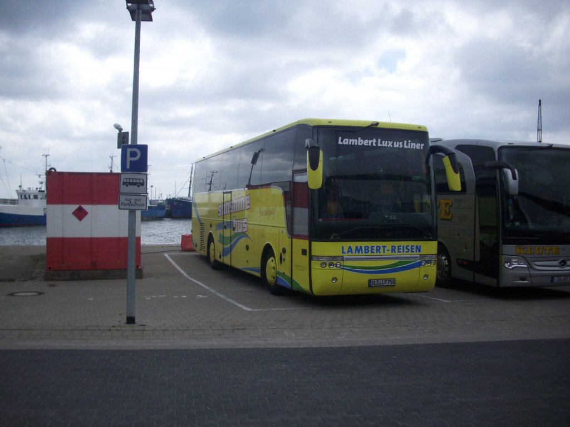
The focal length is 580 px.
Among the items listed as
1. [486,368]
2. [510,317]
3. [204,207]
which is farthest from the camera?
[204,207]

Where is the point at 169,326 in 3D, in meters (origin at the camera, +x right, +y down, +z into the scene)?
(-1.87, 1.83, 9.36)

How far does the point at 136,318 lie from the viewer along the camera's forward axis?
994cm

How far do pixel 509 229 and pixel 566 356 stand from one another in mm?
4968

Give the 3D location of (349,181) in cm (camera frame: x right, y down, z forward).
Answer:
(120, -60, 1076)

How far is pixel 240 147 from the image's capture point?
52.5 feet

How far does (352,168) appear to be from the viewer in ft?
35.5

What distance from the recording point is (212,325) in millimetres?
9555

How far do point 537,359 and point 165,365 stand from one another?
4.80 metres

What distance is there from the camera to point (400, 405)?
221 inches

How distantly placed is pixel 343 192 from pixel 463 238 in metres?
4.50

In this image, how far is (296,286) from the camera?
11.4 meters

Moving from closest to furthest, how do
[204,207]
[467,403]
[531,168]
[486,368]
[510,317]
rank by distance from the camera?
1. [467,403]
2. [486,368]
3. [510,317]
4. [531,168]
5. [204,207]

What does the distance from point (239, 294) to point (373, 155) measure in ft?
15.2

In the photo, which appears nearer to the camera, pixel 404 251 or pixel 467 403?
pixel 467 403

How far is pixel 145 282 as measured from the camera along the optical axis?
14.9m

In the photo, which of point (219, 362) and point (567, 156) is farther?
point (567, 156)

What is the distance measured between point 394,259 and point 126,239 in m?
7.64

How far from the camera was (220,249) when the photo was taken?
1758 cm

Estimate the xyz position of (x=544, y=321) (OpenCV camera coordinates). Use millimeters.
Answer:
(4673, 1938, 10398)

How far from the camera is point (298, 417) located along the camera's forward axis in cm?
523

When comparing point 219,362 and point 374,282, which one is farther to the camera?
point 374,282

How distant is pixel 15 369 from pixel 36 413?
1.74 metres
